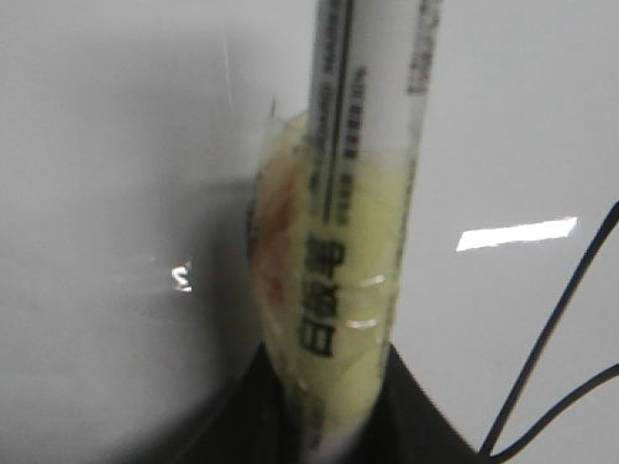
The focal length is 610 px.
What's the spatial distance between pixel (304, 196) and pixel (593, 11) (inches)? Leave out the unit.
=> 4.4
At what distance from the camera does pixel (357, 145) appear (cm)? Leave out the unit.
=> 8.1
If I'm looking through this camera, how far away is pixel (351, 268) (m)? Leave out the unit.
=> 0.089
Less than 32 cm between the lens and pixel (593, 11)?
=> Yes.
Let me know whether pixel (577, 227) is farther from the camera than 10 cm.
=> Yes.
